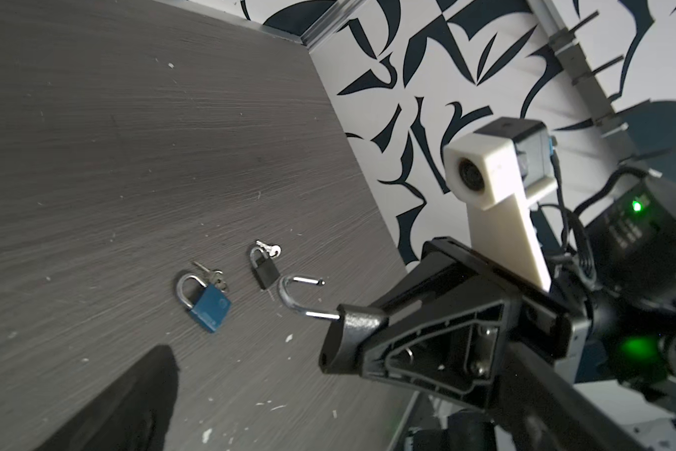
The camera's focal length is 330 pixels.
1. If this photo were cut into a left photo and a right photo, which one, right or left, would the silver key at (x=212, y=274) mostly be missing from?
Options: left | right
right
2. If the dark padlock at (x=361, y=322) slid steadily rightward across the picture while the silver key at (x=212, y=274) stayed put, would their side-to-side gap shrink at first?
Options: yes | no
no
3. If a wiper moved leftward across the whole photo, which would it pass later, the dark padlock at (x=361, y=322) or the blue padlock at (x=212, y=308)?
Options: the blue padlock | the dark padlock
the blue padlock
